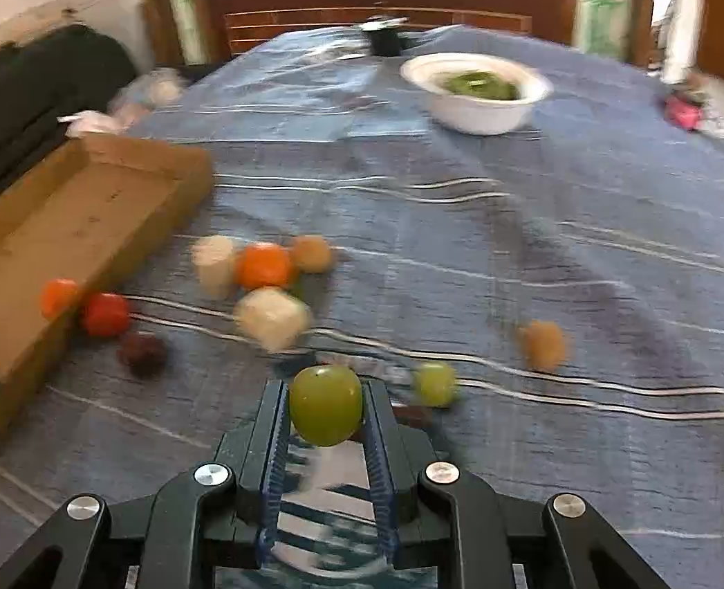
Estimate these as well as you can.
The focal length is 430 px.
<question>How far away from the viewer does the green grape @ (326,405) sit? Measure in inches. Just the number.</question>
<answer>4.4</answer>
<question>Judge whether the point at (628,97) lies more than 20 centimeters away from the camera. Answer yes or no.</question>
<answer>Yes.</answer>
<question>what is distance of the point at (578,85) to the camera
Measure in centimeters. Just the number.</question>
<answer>51.3</answer>
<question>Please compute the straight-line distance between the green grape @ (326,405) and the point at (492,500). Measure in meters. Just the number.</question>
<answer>0.055</answer>
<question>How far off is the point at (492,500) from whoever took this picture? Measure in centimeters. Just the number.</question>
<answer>6.9</answer>
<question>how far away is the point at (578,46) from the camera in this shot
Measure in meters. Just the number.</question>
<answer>1.028</answer>
